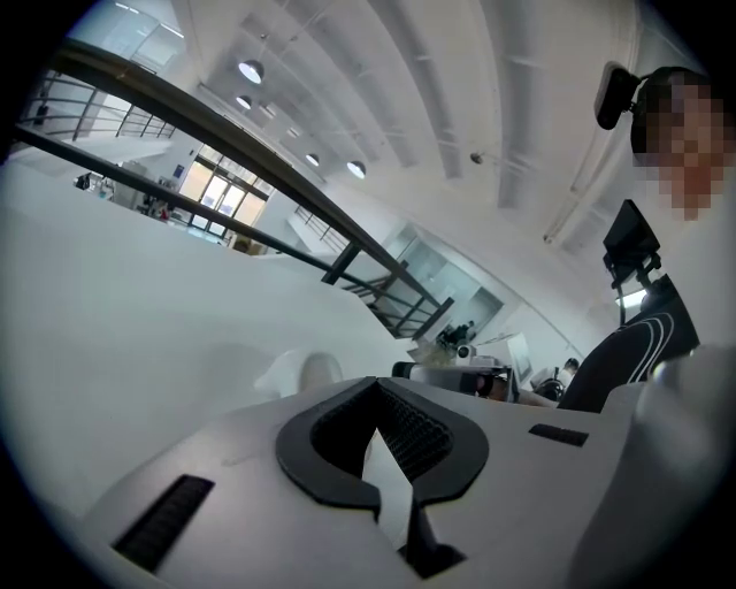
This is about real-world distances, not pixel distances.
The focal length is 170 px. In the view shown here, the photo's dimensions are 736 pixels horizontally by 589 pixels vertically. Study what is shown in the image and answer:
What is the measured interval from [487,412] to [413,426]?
0.114ft

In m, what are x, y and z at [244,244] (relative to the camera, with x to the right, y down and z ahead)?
(-4.730, -1.842, 5.525)

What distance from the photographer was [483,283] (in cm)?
473.3

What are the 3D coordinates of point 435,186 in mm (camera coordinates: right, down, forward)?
(1720, -2867, 4075)

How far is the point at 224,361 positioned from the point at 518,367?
1.262ft

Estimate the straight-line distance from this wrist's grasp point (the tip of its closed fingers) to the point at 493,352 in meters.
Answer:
0.186

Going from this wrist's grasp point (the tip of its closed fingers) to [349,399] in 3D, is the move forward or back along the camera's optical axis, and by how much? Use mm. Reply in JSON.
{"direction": "back", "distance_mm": 29}

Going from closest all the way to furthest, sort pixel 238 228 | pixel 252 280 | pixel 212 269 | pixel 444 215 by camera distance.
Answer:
1. pixel 212 269
2. pixel 252 280
3. pixel 238 228
4. pixel 444 215

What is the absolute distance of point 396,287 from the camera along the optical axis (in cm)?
500.0

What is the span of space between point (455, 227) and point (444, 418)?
4476 mm

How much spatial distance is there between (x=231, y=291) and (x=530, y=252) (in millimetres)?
4489

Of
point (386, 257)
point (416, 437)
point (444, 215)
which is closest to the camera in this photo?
point (416, 437)

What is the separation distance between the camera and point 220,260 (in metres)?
0.328

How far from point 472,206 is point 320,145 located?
222.13 inches

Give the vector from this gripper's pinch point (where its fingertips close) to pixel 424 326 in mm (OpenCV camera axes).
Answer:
(1174, 661, 3572)

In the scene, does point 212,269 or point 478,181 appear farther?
point 478,181

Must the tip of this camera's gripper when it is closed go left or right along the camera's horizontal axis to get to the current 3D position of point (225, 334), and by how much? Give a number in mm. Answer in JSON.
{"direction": "left", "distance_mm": 230}

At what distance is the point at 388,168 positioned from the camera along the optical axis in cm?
487.3

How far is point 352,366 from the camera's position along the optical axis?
379mm

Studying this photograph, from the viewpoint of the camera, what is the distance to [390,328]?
2099mm

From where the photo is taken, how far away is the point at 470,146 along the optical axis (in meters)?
2.562

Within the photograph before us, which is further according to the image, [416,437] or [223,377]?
[223,377]

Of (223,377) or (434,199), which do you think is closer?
(223,377)

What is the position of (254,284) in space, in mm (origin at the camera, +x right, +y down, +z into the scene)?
(-275, -21, 365)

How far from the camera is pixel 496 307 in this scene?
189.88 inches

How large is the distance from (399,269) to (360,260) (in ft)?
7.003

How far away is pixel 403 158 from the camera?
4.200 metres
